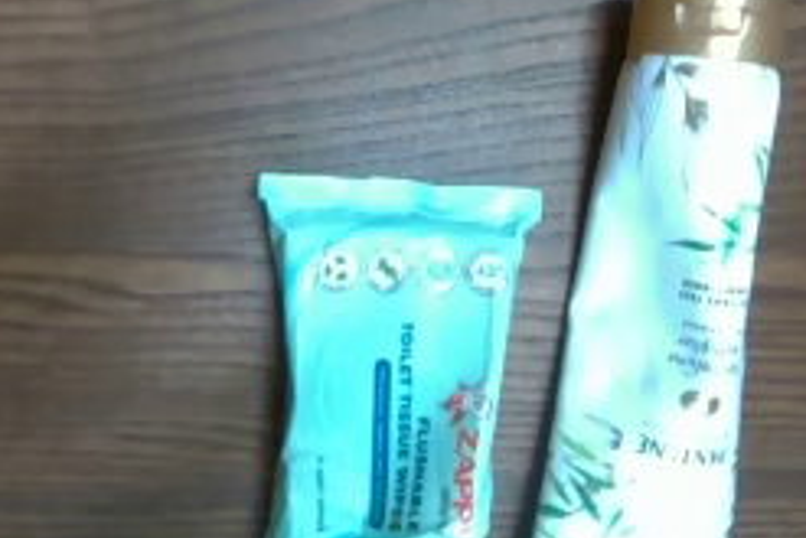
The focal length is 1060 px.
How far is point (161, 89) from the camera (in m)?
0.338
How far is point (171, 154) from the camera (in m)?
0.337
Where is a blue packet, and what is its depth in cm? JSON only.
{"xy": [396, 249], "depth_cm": 32.0}
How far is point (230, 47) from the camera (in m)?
0.342
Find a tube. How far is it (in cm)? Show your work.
Location: (637, 493)
Edges: (571, 304), (747, 322)
Size in the image = √((747 − 571)² + (322 − 304)²) = 177 px
Actual size ≈ 5.4 cm
Distance from the camera = focal length × actual size ÷ size in the image = 1060 × 5.4 ÷ 177 = 32.3 cm
